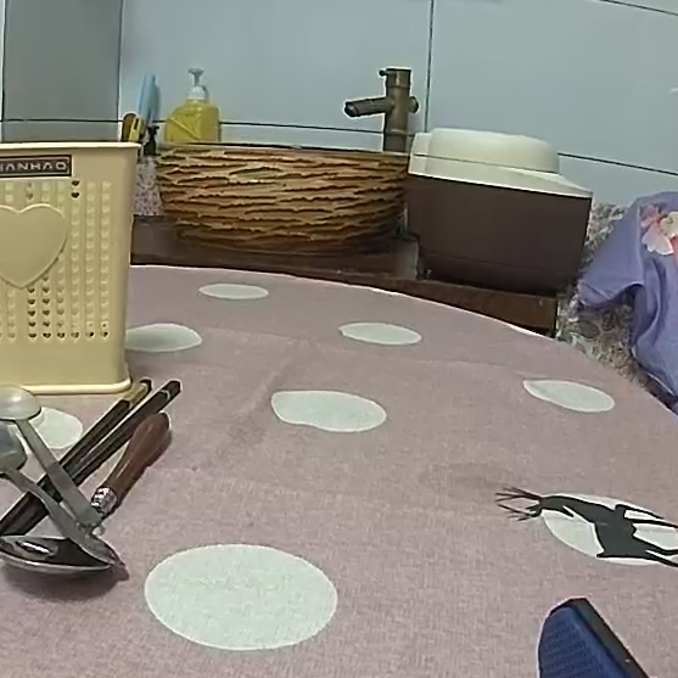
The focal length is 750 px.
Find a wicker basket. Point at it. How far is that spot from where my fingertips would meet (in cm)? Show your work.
Where the fingertips would meet: at (241, 601), depth: about 12.9 cm
Wicker basket: at (264, 200), depth: about 94.5 cm
Ahead = object depth - fingertip depth = 94.5 - 12.9 = 81.6 cm
Right of the fingertips: about 3.7 cm
Down from the fingertips: about -28.8 cm
Straight-line distance = sqrt(ahead^2 + right^2 + down^2) = sqrt(81.6^2 + 3.7^2 + (-28.8)^2) = 86.6 cm
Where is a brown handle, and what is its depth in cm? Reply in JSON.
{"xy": [149, 441], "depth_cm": 38.4}
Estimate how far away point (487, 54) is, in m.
1.176
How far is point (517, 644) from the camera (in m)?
0.246
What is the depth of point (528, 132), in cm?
120.3
